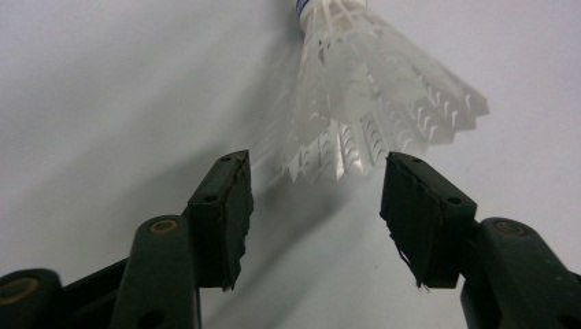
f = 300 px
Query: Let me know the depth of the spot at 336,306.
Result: About 120 millimetres.
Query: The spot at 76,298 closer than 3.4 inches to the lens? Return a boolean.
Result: True
